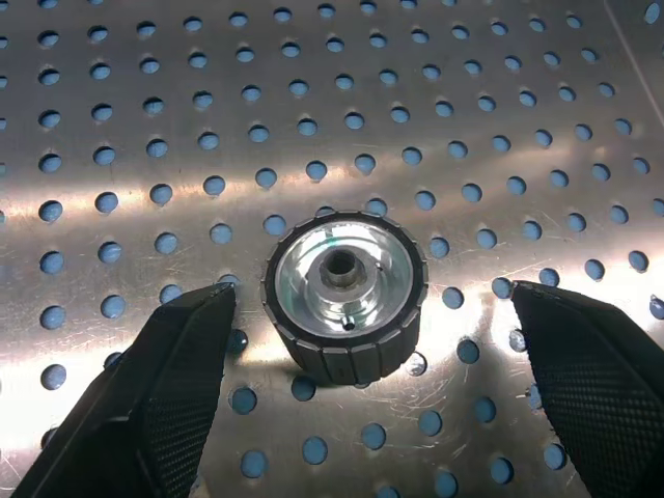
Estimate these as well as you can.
* **distance camera to the surface at (160, 59):** 14.4cm
* **depth at the surface at (525, 269):** 12.2cm
* **the surface at (653, 380) compared to the surface at (572, 192), nearer:** the surface at (653, 380)
* **measured depth of the surface at (161, 35):** 14.7cm
* **estimated depth of the surface at (405, 158):** 13.5cm
* **the surface at (391, 370) observed depth:** 9.4cm
* **point-to-point distance the surface at (572, 192)–the surface at (391, 370):** 8.9cm
* **line length the surface at (525, 269) to the surface at (160, 59):** 14.2cm
